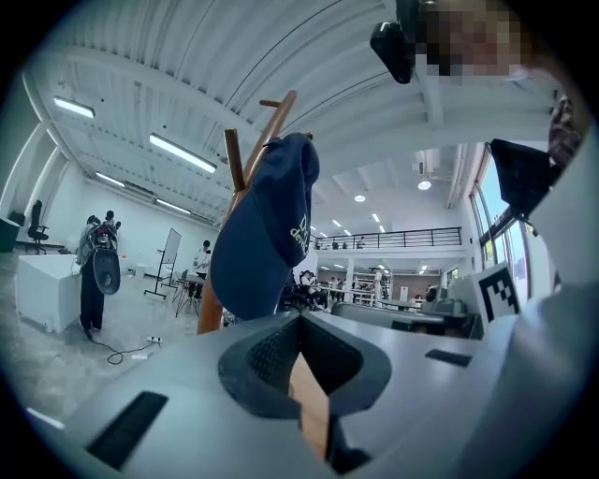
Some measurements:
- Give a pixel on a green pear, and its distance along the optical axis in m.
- Not in frame
- how far between the rack pole at column 245, row 179 and pixel column 184, row 146
Report lengths in m.
- 2.97 m
